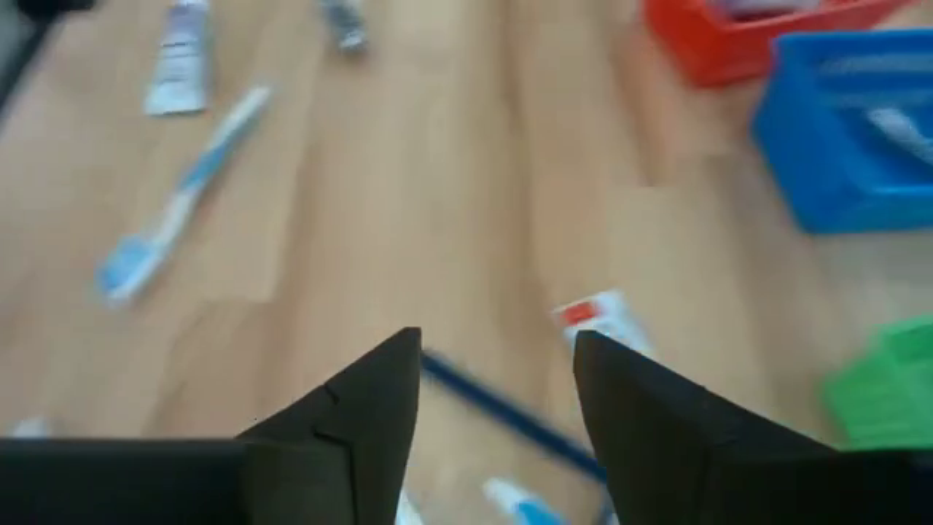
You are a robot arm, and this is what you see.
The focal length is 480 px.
<question>Moving right, would the gripper be retreating from the blue razor handle at [509, 416]? (yes/no)</question>
<answer>No</answer>
<question>Left or right in the image: which way should the red-and-white tube at [596, 315] be moved to line up with the gripper?</question>
<answer>Left</answer>
<question>On screen, is the red-and-white tube at [596, 315] positioned down or up compared with the blue razor handle at [509, 416]?</question>
<answer>Up</answer>
<question>would the gripper's fingertips end up beyond the blue razor handle at [509, 416] after going 0.2 meters forward? (yes/no)</question>
<answer>Yes</answer>
